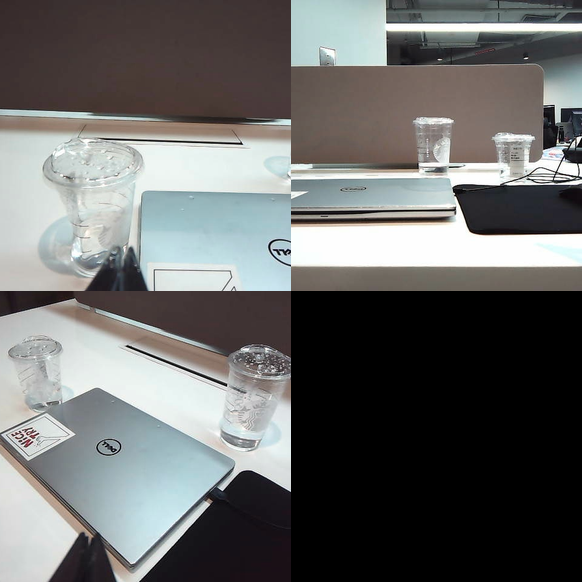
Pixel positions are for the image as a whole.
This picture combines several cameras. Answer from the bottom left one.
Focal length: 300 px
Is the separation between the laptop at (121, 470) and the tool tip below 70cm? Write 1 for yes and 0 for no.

1

